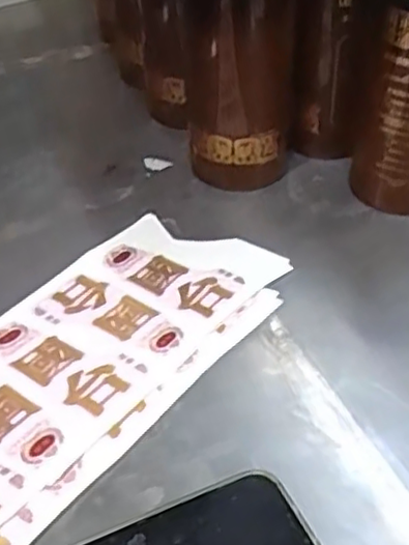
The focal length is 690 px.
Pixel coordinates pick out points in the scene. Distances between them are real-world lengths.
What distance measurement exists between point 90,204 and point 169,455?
0.791 ft

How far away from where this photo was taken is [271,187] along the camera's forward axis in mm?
551

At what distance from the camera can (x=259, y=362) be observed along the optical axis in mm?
410

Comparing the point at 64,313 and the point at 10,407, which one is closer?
the point at 10,407

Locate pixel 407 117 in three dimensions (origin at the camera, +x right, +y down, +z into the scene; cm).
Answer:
(14.0, -10.6, 47.5)

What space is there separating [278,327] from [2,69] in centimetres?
43.0

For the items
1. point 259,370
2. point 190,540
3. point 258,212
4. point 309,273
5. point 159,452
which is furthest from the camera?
point 258,212

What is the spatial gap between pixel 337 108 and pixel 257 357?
24.1 centimetres

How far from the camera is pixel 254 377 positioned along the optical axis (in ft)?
1.315

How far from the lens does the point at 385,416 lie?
37.9 centimetres

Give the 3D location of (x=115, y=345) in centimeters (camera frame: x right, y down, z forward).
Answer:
(-5.3, 4.4, 41.4)

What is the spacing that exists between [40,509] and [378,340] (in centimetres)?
22.0

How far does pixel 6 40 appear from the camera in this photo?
32.58 inches

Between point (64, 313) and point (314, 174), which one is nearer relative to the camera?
point (64, 313)

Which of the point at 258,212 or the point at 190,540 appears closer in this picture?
the point at 190,540

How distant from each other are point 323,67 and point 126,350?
272 millimetres

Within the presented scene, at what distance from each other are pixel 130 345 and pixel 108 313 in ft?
0.114

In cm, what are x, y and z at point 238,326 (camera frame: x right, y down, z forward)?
(2.1, 3.4, 43.3)

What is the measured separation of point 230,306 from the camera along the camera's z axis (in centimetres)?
44.3

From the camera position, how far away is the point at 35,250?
1.612 feet

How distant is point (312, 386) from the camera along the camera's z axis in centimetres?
39.6

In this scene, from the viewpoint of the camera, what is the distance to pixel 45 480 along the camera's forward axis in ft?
1.133

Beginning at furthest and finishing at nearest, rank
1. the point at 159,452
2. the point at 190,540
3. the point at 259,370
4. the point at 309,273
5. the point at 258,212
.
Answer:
the point at 258,212 > the point at 309,273 > the point at 259,370 > the point at 159,452 > the point at 190,540
